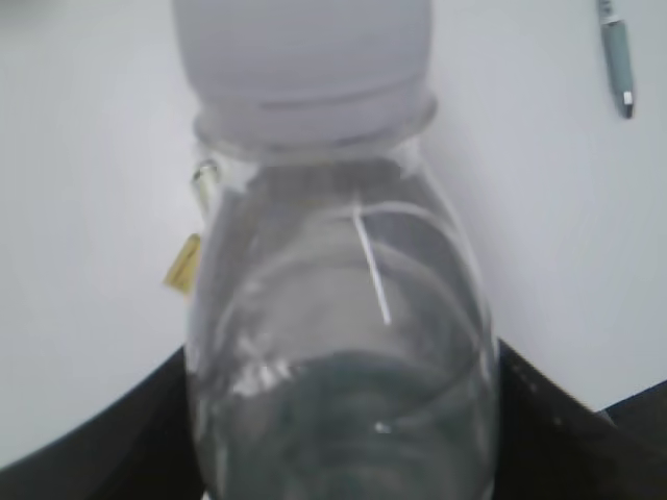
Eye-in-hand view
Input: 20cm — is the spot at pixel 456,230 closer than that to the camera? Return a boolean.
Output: False
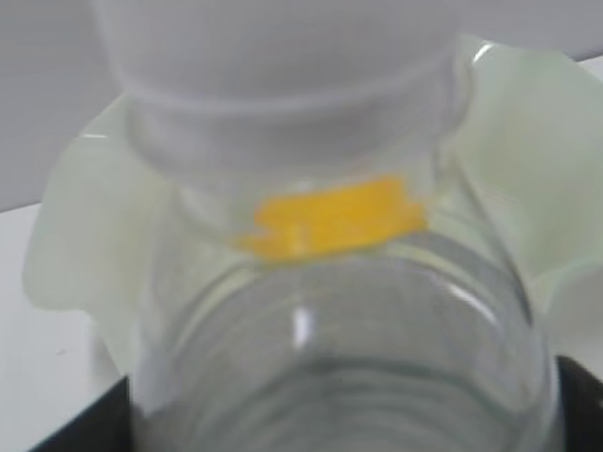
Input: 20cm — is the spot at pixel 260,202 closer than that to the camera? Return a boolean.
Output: False
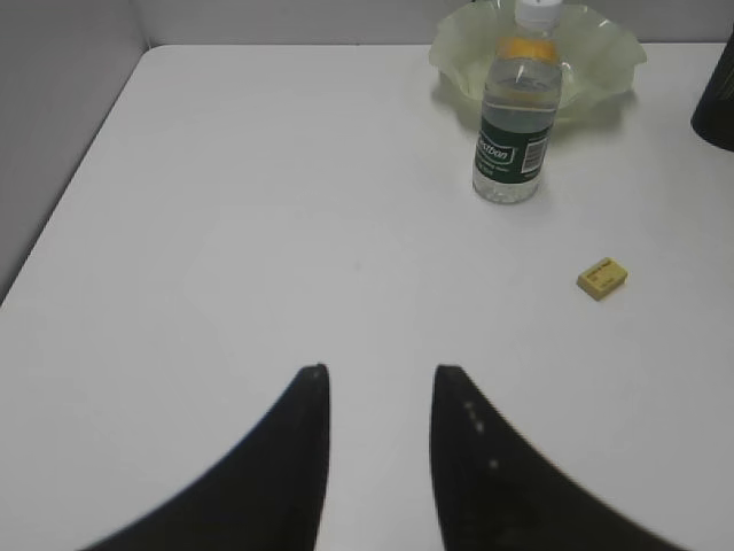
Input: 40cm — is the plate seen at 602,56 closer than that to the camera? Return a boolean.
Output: False
